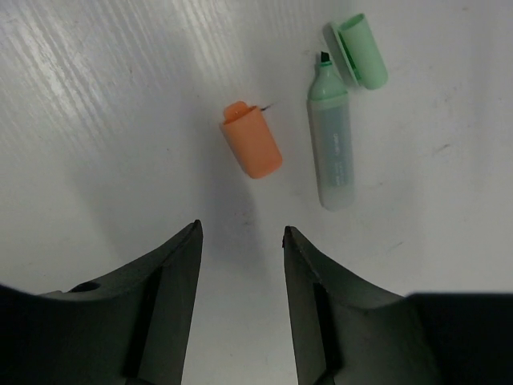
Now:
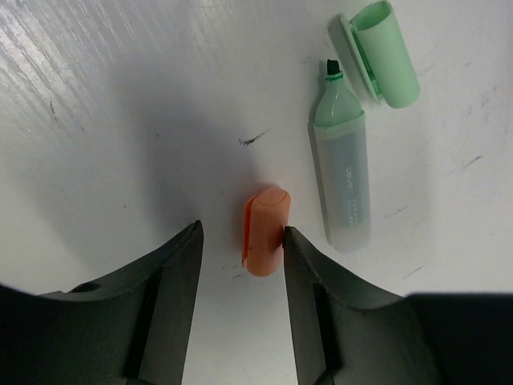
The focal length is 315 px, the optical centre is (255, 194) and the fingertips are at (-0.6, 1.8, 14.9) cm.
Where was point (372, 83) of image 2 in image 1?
[353, 70]
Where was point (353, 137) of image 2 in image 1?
[339, 110]
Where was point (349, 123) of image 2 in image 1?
[335, 99]
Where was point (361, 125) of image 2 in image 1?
[344, 101]
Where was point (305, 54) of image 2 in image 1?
[306, 48]
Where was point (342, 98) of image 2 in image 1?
[331, 79]
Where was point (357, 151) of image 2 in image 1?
[342, 121]
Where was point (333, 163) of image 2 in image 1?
[323, 129]
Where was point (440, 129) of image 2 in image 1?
[412, 116]
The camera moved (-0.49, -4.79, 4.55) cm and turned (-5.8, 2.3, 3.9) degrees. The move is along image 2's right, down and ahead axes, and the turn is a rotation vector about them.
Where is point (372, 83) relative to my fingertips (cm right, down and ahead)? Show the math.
Same point in image 1: (353, 70)
Lens distortion: small
With the camera's turn undone = (353, 70) rotated by (5.8, -2.3, -3.9) degrees = (334, 27)
Parallax in y = 27 − 83 = -56 px
Pixels from centre = 27 − 194 = -167 px
Depth = (focal length × move down − pixels from centre × move ahead) ÷ parallax = (315 × (-4.79) − (-167) × 4.55) ÷ (-56) = (-1508.85 − (-759.85)) ÷ (-56) = -749 ÷ (-56) = 13.4 cm
Right of the camera = (x − centre x) × depth ÷ focal length = (372 − 255) × 13.4 ÷ 315 = 5.0 cm
Down from the camera = (y − centre y) × depth ÷ focal length = (83 − 194) × 13.4 ÷ 315 = -4.7 cm
From the fingertips = (right, down, depth) − fingertips = (5.0, -4.7, 13.4) − (-0.6, 1.8, 14.9) = (5.6, -6.5, -1.5) cm
Would closing now pinch that exact spot? no
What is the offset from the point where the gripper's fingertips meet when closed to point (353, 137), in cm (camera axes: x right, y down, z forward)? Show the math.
Same point in image 1: (339, 110)
Lens distortion: small
With the camera's turn undone = (339, 110) rotated by (5.8, -2.3, -3.9) degrees = (321, 70)
Parallax in y = 70 − 137 = -67 px
Pixels from centre = 70 − 194 = -124 px
Depth = (focal length × move down − pixels from centre × move ahead) ÷ parallax = (315 × (-4.79) − (-124) × 4.55) ÷ (-67) = (-1508.85 − (-564.2)) ÷ (-67) = -944.65 ÷ (-67) = 14.1 cm
Right of the camera = (x − centre x) × depth ÷ focal length = (353 − 255) × 14.1 ÷ 315 = 4.4 cm
Down from the camera = (y − centre y) × depth ÷ focal length = (137 − 194) × 14.1 ÷ 315 = -2.6 cm
From the fingertips = (right, down, depth) − fingertips = (4.4, -2.6, 14.1) − (-0.6, 1.8, 14.9) = (5.0, -4.4, -0.8) cm
Would closing now pinch that exact spot? no
